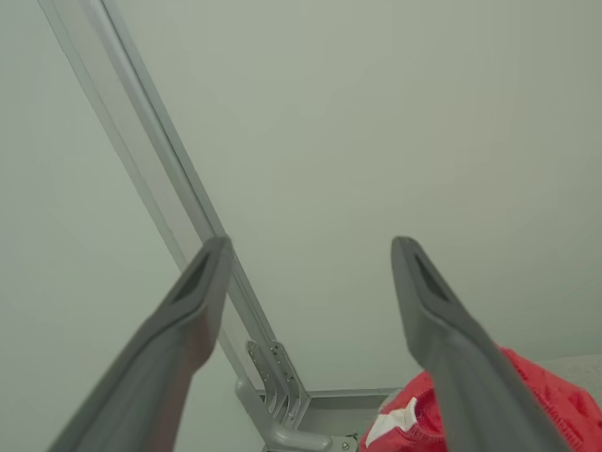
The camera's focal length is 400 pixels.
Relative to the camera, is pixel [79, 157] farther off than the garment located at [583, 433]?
Yes
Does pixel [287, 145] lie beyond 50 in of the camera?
No
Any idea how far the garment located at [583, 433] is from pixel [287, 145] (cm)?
52.7 cm
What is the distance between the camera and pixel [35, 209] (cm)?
50.3 cm
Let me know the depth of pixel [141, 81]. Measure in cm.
66.2 cm
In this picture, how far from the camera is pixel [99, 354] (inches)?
21.3 in
